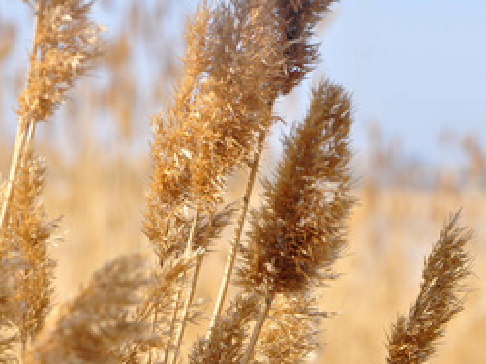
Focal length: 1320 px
depth to the fluffy seed plume seen at (304, 202): 1.23 meters
distance camera to point (217, 31): 1.23 meters
Distance (the fluffy seed plume seen at (304, 202), point (423, 345)): 0.20 meters
depth reading for point (279, 361): 1.31 meters
point (279, 361) ↔ point (192, 99) distance: 0.27 meters
distance from camera to point (423, 345): 1.31 meters
point (192, 99) z distance from camera: 1.25 meters
